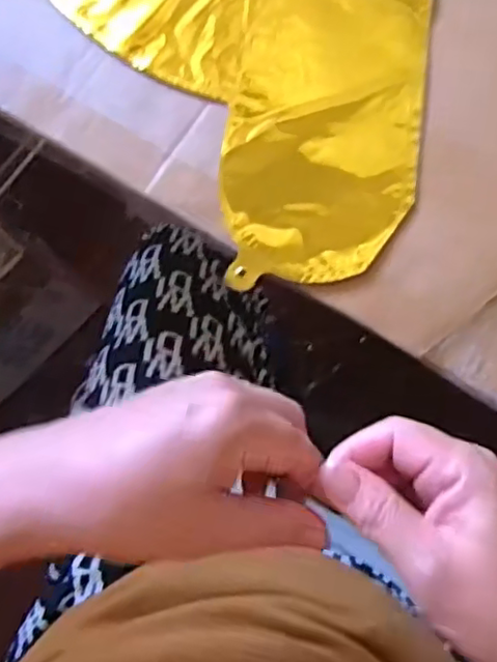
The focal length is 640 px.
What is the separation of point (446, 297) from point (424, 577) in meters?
0.14

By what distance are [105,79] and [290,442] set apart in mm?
242

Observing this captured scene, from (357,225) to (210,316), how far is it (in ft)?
0.82

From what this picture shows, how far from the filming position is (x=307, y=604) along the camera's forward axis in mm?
401

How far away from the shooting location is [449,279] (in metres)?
0.34

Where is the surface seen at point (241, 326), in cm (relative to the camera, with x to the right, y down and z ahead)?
(-0.5, -0.7, 59.6)

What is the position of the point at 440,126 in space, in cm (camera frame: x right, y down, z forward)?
(11.0, -11.7, 34.7)

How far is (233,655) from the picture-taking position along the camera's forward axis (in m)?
0.36

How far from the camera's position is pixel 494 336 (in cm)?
33.3

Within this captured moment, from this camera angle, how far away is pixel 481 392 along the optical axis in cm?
33.2

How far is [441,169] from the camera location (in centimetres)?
34.3

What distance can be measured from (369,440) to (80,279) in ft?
2.92

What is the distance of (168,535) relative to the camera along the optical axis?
27.2cm

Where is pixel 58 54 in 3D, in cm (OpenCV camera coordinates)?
(-11.6, -17.0, 38.3)

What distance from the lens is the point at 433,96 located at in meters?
0.35

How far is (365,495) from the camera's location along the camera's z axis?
0.921 ft

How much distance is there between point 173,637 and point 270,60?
12.71 inches
